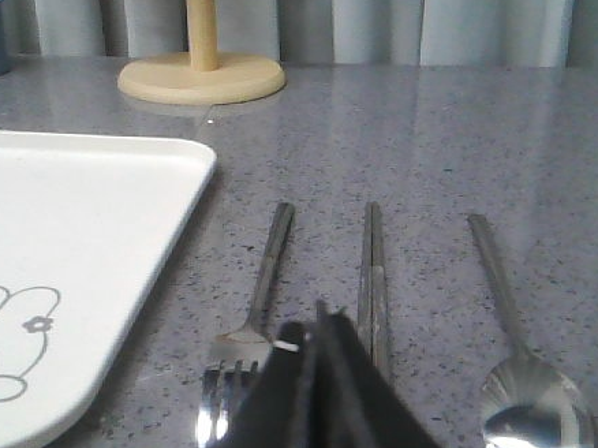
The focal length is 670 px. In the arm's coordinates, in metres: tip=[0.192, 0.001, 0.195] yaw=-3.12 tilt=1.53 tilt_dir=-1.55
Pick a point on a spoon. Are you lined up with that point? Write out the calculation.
Spoon: at (538, 428)
Where the gripper would land if lowered straight down: below the image
Offset right in the image ≈ 0.070 m
Offset up in the image ≈ 0.082 m
Image right, in the arm's axes = (cos(yaw), sin(yaw)) = (cos(-3.12), sin(-3.12)) = (-1.000, -0.022)
Image up, in the arm's axes = (-sin(yaw), cos(yaw)) = (0.022, -1.000)
Move = offset right * image right + offset up * image up = 0.070 * (-1.000, -0.022) + 0.082 * (0.022, -1.000) = (-0.068, -0.084) m
Target = tip + move = (0.192, 0.001) + (-0.068, -0.084) = (0.124, -0.083) m
Distance to move = sqrt((-0.068)^2 + (-0.084)^2) = 0.108 m
Lined up (within 0.02 m)? 0.108 >= 0.02, so no
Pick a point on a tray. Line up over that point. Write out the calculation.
Tray: at (23, 243)
Where the gripper would land if lowered straight down: below the image
Offset right in the image ≈ -0.148 m
Offset up in the image ≈ 0.202 m
Image right, in the arm's axes = (cos(yaw), sin(yaw)) = (cos(-3.12), sin(-3.12)) = (-1.000, -0.022)
Image up, in the arm's axes = (-sin(yaw), cos(yaw)) = (0.022, -1.000)
Move = offset right * image right + offset up * image up = -0.148 * (-1.000, -0.022) + 0.202 * (0.022, -1.000) = (0.152, -0.199) m
Target = tip + move = (0.192, 0.001) + (0.152, -0.199) = (0.344, -0.198) m
Distance to move = sqrt(0.152^2 + (-0.199)^2) = 0.250 m
Lined up to begin with (within 0.02 m)? 0.250 >= 0.02, so no
